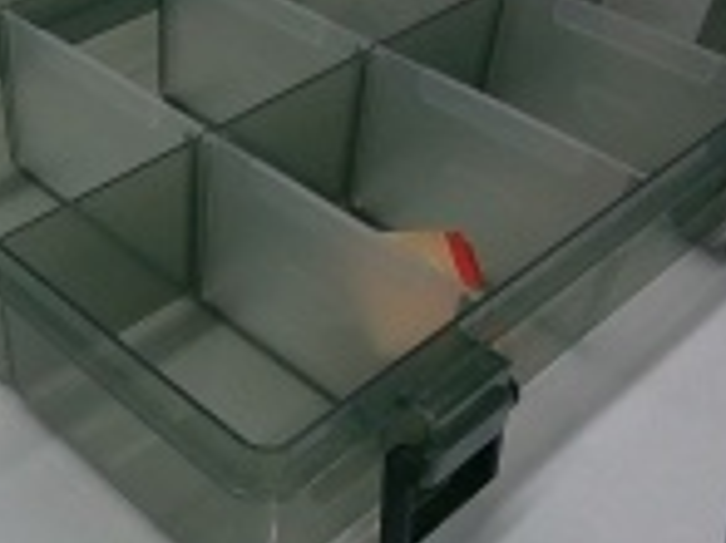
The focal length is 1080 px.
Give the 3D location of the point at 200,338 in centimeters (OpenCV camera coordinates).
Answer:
(-3.4, 1.4, 21.9)

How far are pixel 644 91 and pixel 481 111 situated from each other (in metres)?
0.050

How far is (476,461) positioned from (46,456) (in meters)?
0.078

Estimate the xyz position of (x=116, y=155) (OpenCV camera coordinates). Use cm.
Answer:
(-5.2, -2.5, 22.4)

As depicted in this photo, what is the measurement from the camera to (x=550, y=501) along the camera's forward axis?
0.668 ft

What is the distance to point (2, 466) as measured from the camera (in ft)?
0.624

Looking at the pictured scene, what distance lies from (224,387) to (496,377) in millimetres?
60

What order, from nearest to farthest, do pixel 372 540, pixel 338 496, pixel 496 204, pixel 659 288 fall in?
pixel 338 496 < pixel 372 540 < pixel 496 204 < pixel 659 288

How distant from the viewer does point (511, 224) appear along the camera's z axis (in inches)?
8.99

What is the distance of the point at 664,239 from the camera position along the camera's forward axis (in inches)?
9.25

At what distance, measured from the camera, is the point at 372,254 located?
18.8 centimetres

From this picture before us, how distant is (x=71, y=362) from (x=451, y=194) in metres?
0.094

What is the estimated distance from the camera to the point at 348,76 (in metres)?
0.231

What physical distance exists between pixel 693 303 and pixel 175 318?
11.3 cm

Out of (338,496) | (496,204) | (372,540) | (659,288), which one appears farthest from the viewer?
(659,288)

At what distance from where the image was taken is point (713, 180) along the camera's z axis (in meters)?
0.232

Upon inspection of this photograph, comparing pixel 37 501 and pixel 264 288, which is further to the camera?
pixel 264 288

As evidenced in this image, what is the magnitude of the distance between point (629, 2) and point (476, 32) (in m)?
0.054

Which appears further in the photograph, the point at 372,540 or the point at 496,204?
the point at 496,204

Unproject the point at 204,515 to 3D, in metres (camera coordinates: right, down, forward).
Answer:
(-0.026, 0.040, 0.172)

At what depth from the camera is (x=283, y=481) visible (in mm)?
151

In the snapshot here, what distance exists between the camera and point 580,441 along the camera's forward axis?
0.709ft

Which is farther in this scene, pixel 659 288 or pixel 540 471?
pixel 659 288
